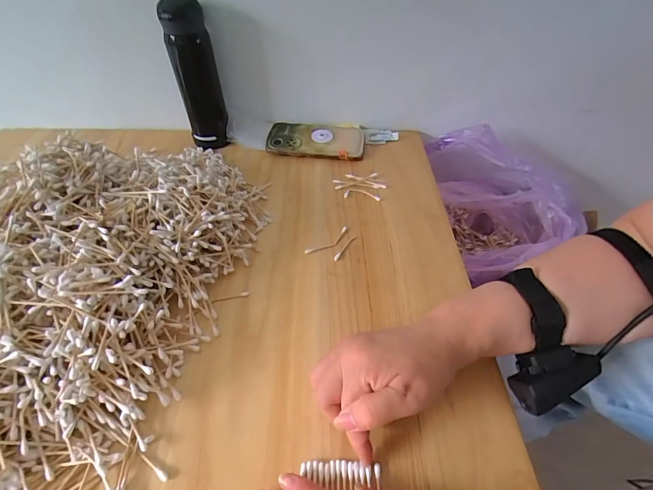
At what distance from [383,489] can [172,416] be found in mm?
187

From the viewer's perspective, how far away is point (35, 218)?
0.370 meters

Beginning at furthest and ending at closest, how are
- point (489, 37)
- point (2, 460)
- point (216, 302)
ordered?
point (489, 37) → point (216, 302) → point (2, 460)

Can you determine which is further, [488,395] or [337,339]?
[337,339]

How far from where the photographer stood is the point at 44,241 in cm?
35.8

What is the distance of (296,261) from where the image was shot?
0.444m

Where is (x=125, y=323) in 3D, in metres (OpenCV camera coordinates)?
(-0.178, 0.069, 0.317)

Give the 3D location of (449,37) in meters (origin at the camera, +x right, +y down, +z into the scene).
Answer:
(0.167, -0.281, 0.486)

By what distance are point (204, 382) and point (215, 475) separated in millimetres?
78

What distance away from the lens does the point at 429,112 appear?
667mm

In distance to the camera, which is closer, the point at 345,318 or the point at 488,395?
the point at 488,395

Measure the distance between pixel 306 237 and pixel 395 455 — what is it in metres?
0.268

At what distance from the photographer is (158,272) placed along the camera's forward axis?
390 millimetres

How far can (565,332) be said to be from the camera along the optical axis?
11.74 inches

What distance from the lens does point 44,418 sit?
0.932 ft

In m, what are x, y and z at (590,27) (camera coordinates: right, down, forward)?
(0.399, -0.328, 0.543)

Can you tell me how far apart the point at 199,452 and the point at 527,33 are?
66.7cm

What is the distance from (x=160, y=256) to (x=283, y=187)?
223 mm

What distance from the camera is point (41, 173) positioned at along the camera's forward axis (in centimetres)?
38.5

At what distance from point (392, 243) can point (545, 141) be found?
467mm

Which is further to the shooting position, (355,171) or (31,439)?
(355,171)

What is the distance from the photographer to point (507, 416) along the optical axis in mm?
313

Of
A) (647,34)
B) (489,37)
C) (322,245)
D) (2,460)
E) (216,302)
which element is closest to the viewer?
(2,460)
